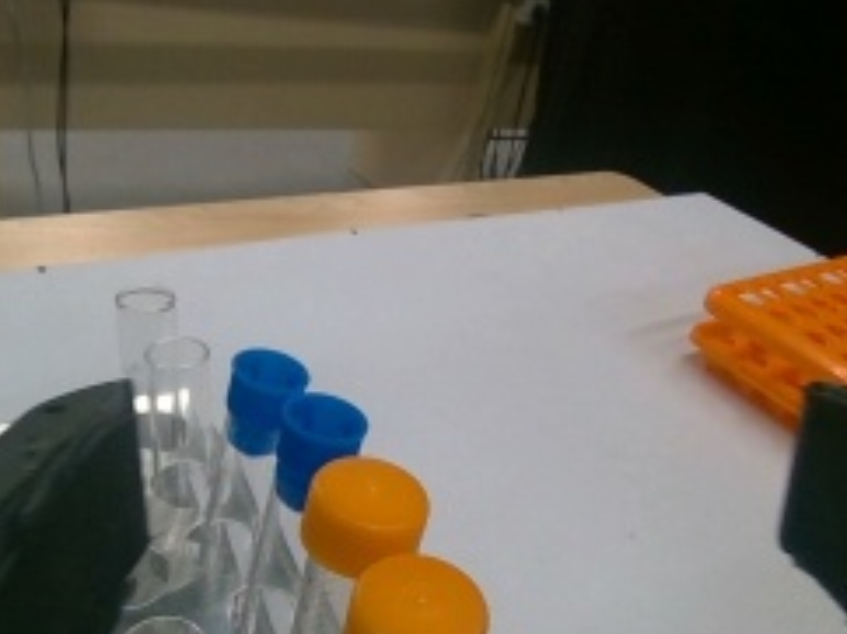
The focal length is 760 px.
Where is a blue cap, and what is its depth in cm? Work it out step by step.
Location: (327, 425)
Endpoints: (278, 470), (345, 404)
Size in the image = sqrt((345 - 278)^2 + (470 - 404)^2) = 94 px
Physical size ≈ 1.8 cm
Distance from the camera = focal length * physical size / size in the image = 760 * 1.8 / 94 = 14.6 cm
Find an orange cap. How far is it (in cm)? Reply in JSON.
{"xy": [418, 607], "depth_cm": 10.7}
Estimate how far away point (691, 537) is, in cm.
32.6
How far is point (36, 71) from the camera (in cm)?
136.7
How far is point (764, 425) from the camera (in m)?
0.409
